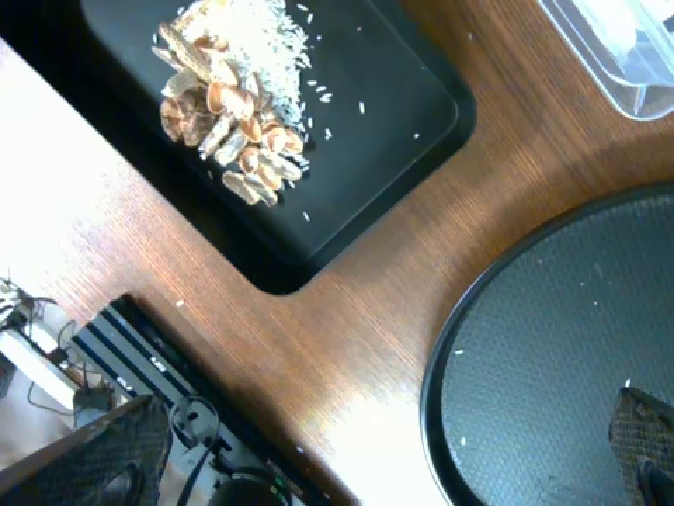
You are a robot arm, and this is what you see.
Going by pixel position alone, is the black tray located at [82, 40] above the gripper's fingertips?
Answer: Yes
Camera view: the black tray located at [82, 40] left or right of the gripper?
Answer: Left
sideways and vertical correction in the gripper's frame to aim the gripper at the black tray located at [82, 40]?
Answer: 214 mm left, 68 mm up
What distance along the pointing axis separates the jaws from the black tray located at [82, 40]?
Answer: 271 mm
